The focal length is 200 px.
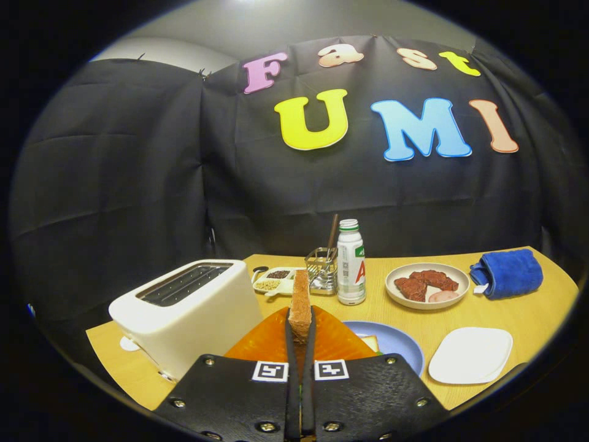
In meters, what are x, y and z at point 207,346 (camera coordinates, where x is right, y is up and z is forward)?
(-0.103, -0.165, 0.165)

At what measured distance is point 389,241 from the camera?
65.3 centimetres

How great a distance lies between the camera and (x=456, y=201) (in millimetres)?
524

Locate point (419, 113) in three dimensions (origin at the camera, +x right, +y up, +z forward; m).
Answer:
(0.469, 0.472, 0.523)

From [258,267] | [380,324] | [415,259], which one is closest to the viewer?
[380,324]

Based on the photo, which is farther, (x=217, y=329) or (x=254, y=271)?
(x=254, y=271)

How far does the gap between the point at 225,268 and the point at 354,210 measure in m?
0.531

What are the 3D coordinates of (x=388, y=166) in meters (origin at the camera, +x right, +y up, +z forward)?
(0.330, 0.226, 0.621)

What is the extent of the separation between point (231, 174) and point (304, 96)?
21.28 inches

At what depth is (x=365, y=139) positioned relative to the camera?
25.12 inches

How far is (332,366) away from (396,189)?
687mm

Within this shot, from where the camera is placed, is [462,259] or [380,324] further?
[462,259]

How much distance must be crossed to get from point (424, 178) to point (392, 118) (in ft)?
0.946

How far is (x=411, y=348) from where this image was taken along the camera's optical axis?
0.185 metres

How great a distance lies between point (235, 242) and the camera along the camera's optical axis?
0.924 meters

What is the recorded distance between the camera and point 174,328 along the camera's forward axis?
0.136m

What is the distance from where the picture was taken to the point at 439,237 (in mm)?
570

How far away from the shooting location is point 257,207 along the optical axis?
2.777 feet

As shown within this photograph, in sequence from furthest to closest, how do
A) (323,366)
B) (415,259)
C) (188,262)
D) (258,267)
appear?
(188,262), (258,267), (415,259), (323,366)

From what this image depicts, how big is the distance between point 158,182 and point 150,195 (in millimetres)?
83

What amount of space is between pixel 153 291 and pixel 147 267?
2.128 ft

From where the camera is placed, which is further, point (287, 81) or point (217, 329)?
point (287, 81)

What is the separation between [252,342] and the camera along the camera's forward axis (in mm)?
86
